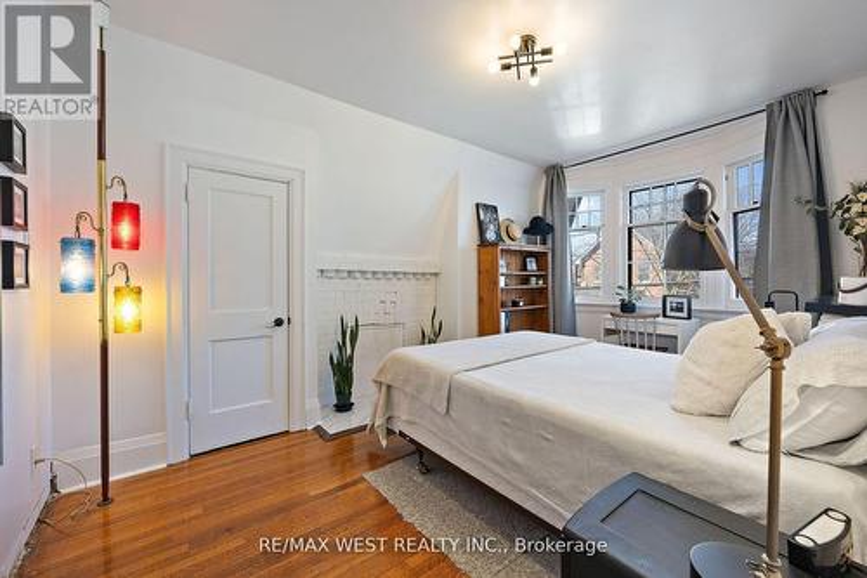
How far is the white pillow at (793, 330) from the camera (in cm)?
153.8
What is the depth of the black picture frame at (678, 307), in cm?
395.1
